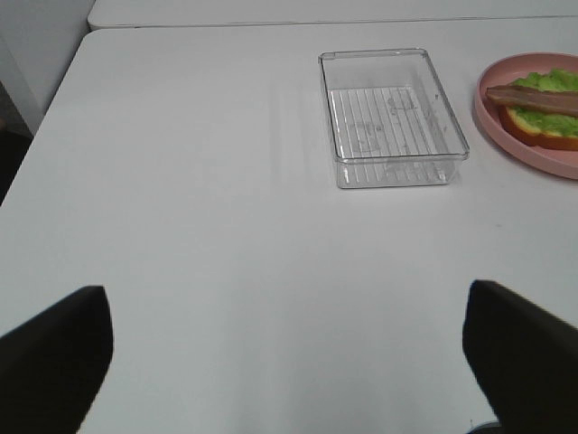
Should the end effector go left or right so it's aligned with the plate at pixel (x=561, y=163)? Right.
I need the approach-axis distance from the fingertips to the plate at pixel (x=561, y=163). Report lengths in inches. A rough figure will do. 13 inches.
